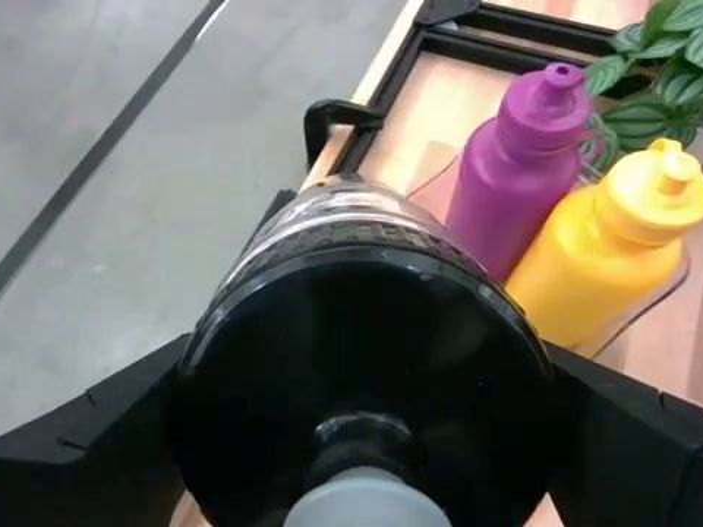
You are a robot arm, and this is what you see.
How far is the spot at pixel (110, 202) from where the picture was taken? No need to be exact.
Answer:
Around 151 centimeters
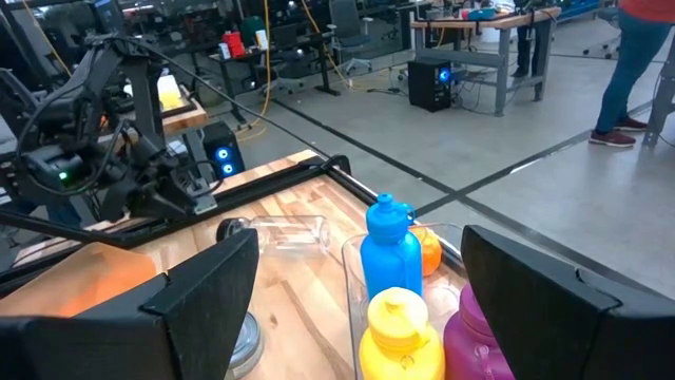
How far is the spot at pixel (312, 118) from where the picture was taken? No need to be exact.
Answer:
Around 410 centimeters
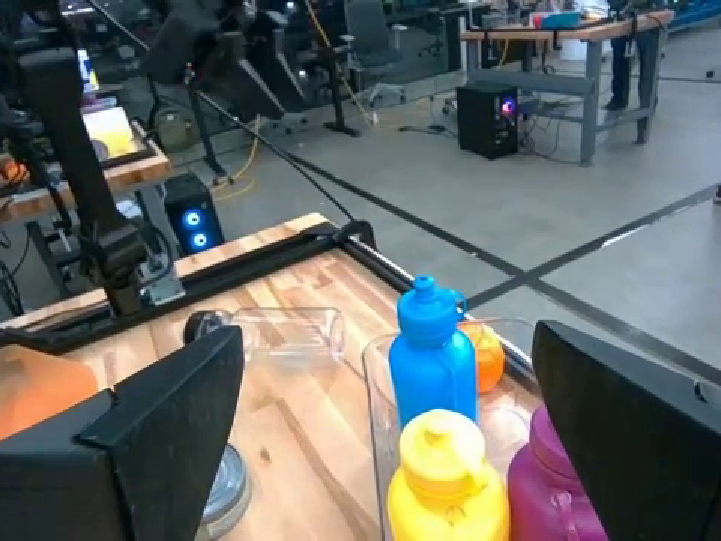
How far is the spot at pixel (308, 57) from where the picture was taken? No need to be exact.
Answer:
Around 383 centimeters
